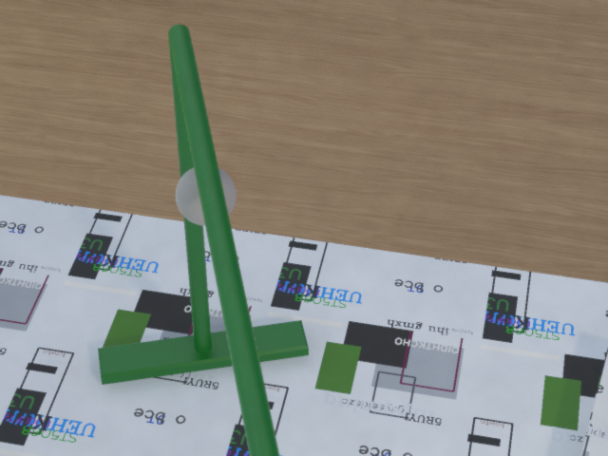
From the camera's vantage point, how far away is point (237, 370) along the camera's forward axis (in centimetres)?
64.7

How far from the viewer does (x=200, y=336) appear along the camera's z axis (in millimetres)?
1035

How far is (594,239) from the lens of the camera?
213.9 cm

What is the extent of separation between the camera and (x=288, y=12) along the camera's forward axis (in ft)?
8.425

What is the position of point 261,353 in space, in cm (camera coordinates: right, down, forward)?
(-3.2, 9.7, 105.0)

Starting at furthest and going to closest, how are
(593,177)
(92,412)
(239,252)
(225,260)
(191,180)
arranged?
(593,177)
(239,252)
(92,412)
(191,180)
(225,260)

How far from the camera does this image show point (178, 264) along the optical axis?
1.133 metres

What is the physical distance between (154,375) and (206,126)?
32.5 centimetres

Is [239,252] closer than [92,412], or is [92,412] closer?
[92,412]

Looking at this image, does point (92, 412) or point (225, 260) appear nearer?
point (225, 260)

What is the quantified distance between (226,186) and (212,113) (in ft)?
5.264

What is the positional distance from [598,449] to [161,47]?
1.667 m

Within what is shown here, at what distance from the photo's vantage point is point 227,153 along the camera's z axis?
2.283 meters

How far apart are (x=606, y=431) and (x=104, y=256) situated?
1.422 feet

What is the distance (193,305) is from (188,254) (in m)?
0.054

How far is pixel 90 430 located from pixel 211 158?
13.25 inches

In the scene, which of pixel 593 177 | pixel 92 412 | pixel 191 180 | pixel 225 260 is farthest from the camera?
pixel 593 177

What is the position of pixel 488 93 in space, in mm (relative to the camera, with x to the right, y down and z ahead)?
(324, -236, 2397)

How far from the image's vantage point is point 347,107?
236.9 centimetres

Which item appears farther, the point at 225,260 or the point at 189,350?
the point at 189,350

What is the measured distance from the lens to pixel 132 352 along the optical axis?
3.441 feet

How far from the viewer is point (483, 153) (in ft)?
7.494

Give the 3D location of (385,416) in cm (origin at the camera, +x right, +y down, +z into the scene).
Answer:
(6.1, 14.1, 102.1)
